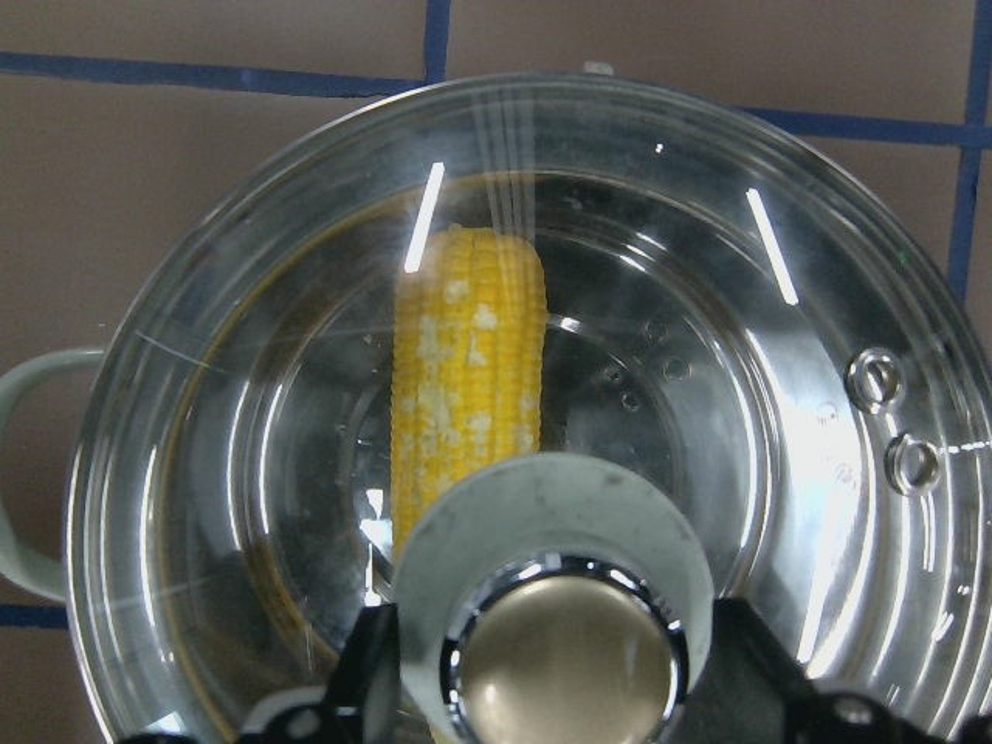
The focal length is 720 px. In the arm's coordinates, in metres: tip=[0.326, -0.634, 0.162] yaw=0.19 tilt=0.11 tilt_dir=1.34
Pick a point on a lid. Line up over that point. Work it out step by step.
Lid: at (755, 344)
Going straight down, the gripper lands at: (552, 631)
Error right in the picture ≈ 0.076 m
Error up in the picture ≈ 0.064 m
Picture right, in the arm's axes = (cos(yaw), sin(yaw)) = (cos(0.19), sin(0.19)) = (0.982, 0.189)
Picture up, in the arm's axes = (-sin(yaw), cos(yaw)) = (-0.189, 0.982)
Move = error right · picture right + error up · picture up = 0.076 · (0.982, 0.189) + 0.064 · (-0.189, 0.982) = (0.063, 0.077) m
Goal = tip + move = (0.326, -0.634) + (0.063, 0.077) = (0.389, -0.557) m
Distance to move = √(0.063² + 0.077²) = 0.099 m
Lined up already (within 0.02 m)? 0.099 ≥ 0.02, so no
